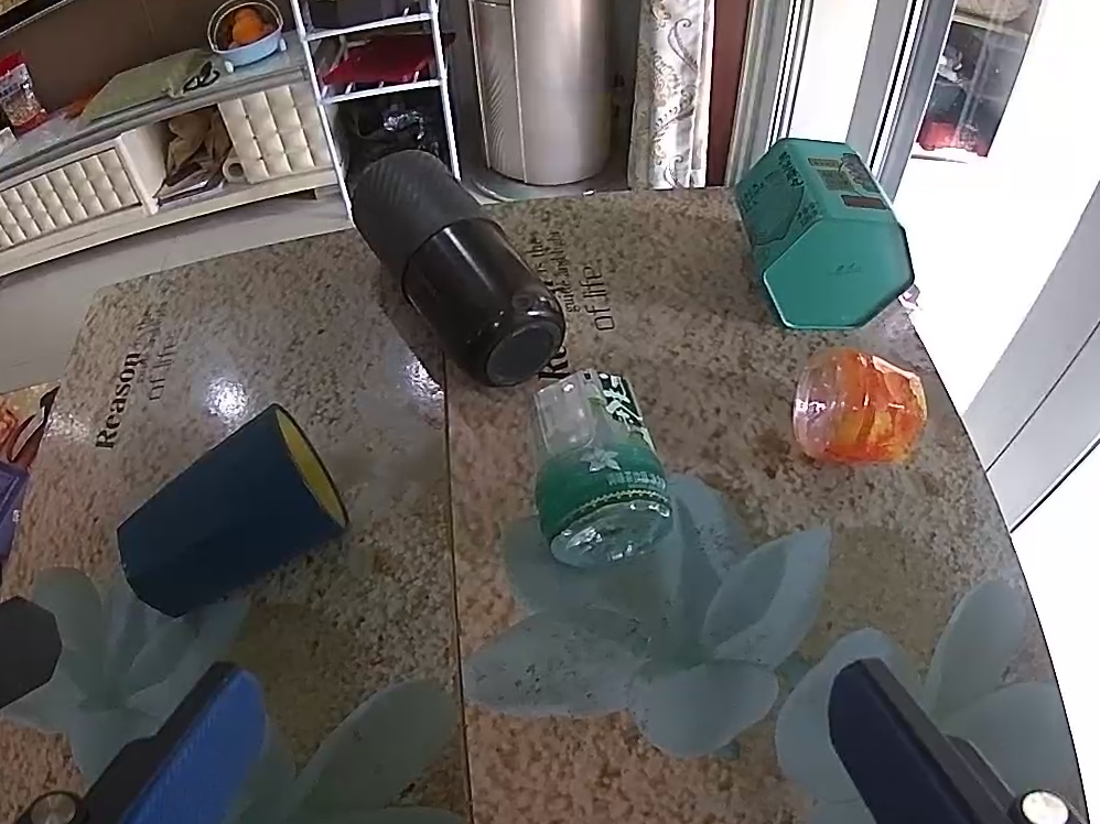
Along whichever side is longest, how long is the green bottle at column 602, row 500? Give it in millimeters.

~93 millimeters.

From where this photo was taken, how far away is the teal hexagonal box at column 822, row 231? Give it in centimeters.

~34.6 centimeters.

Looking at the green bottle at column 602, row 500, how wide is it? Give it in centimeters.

~5.7 centimeters.

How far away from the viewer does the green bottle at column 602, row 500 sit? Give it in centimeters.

~29.0 centimeters.

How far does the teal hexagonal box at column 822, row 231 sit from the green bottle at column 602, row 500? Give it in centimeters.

~20.7 centimeters.

